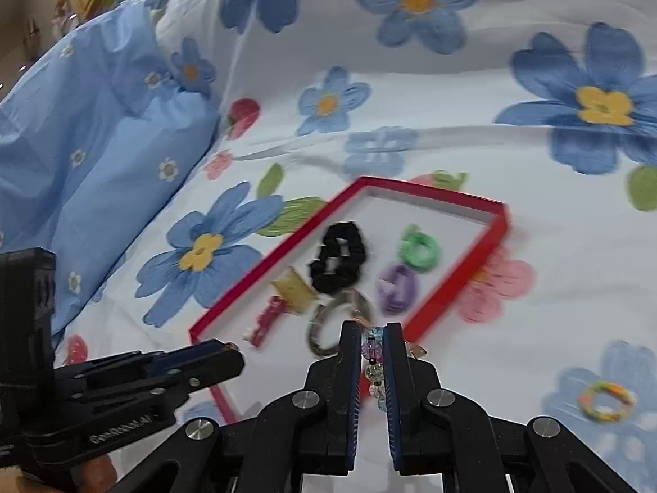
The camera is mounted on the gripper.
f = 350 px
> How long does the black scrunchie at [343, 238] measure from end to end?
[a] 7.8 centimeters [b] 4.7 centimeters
[a]
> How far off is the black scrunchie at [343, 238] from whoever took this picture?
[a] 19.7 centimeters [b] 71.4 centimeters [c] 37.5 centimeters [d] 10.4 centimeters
[c]
